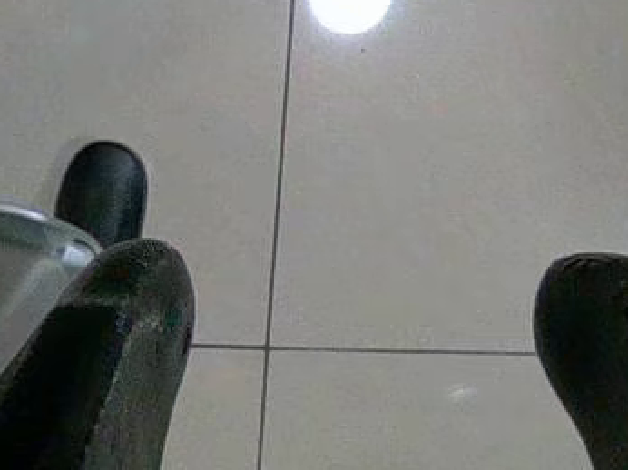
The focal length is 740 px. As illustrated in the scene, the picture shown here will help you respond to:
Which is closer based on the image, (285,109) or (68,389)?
(68,389)

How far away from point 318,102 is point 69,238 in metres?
0.393

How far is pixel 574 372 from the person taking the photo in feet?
0.306

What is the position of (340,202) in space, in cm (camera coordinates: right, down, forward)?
(2.3, -2.8, 63.0)

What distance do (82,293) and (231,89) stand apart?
53.3 cm

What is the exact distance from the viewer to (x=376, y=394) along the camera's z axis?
671mm

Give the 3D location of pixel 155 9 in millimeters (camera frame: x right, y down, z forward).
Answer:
(-126, -179, 577)

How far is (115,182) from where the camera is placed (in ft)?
1.855

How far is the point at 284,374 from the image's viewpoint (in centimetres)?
65.8

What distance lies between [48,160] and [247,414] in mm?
281

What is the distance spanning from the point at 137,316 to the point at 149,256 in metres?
0.016

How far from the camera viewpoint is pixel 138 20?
577mm

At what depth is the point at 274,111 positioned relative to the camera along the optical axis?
60.6 cm

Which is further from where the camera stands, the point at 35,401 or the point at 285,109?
the point at 285,109

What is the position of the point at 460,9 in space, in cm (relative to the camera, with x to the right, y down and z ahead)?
(12.2, -18.8, 60.9)

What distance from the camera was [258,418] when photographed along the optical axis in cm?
66.4

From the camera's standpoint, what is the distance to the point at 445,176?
637 millimetres

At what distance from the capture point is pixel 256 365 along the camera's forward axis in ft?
2.142

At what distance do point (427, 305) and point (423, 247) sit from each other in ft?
0.176

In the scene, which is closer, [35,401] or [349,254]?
[35,401]

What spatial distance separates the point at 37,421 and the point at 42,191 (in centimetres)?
56.1
